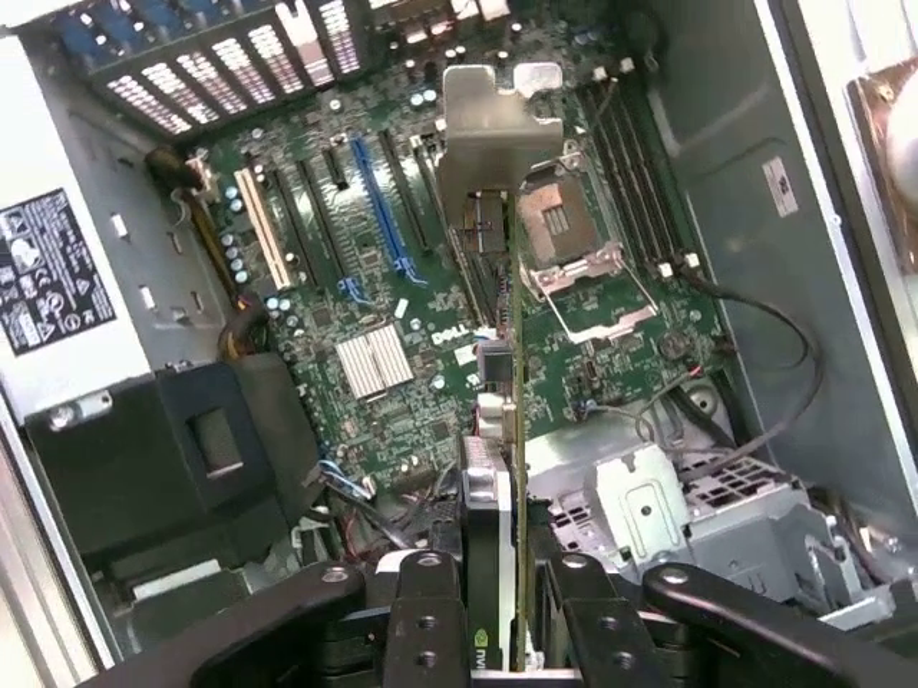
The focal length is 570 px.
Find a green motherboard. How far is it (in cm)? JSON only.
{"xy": [429, 337], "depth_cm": 41.0}
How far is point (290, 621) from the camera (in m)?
0.087
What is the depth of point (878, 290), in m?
0.267
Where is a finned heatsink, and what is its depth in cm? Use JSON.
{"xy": [375, 359], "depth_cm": 40.2}
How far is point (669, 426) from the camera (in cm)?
43.6
